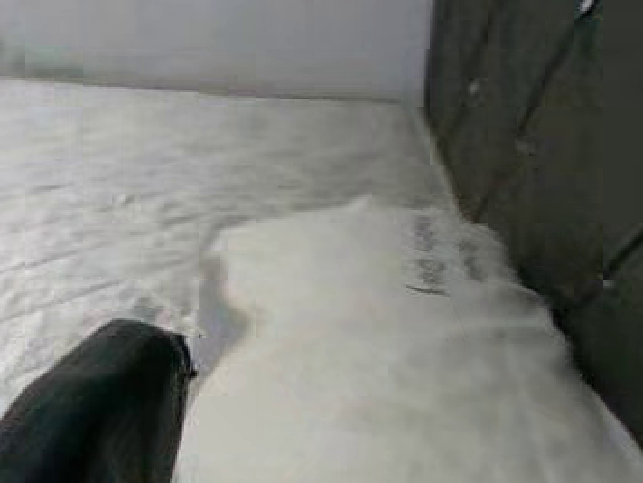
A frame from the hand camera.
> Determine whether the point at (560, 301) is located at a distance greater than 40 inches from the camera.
no
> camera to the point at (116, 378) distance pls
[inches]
3.2 inches
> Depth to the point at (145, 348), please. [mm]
91 millimetres
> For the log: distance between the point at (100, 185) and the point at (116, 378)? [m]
1.070 metres
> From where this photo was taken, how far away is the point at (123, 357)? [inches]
3.4 inches
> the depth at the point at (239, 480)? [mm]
429 millimetres
